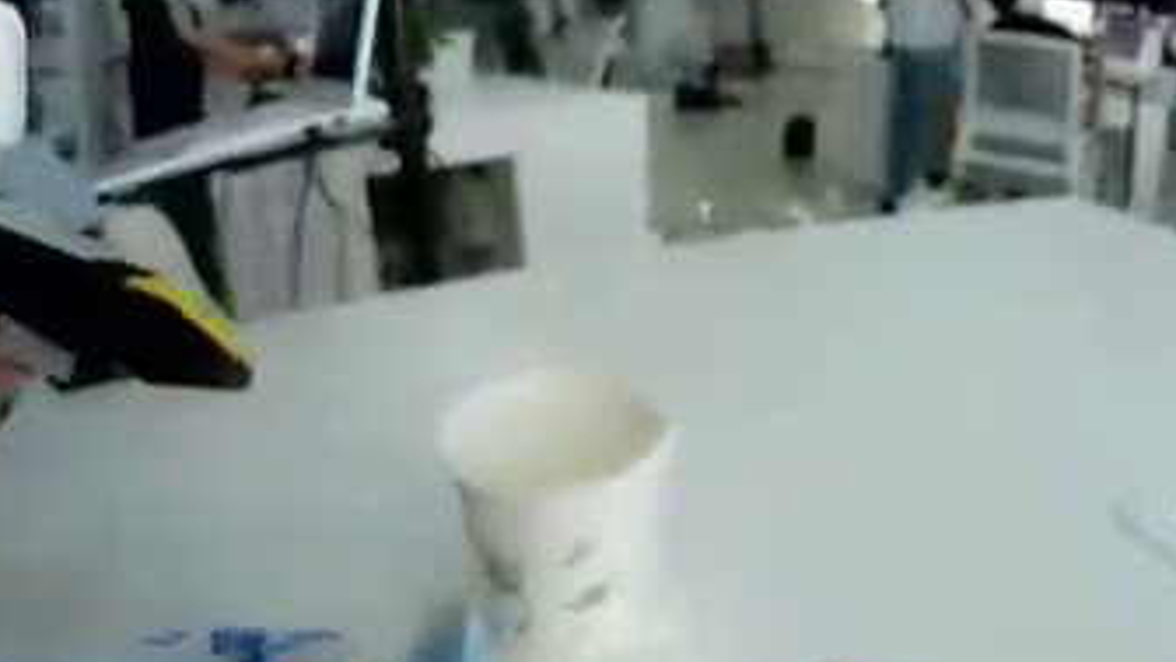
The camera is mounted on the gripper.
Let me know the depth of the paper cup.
Close to 22.4 centimeters.
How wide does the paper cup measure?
I'd say 5.8 centimeters.
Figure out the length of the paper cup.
Approximately 9.2 centimeters.
